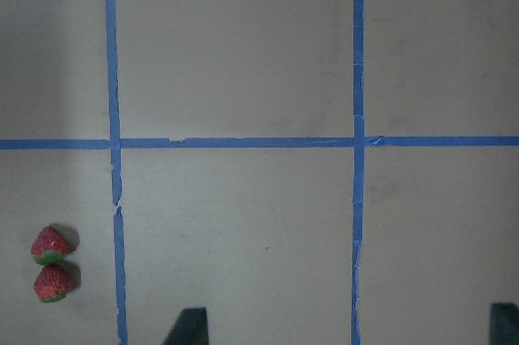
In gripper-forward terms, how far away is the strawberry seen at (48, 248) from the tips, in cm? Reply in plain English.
That'd be 28.0 cm.

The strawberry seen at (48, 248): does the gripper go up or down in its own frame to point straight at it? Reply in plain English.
It's down.

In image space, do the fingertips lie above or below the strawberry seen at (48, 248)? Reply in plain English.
In the shot, the fingertips are below the strawberry seen at (48, 248).

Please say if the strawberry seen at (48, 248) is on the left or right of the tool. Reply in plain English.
Left, judging by the image.

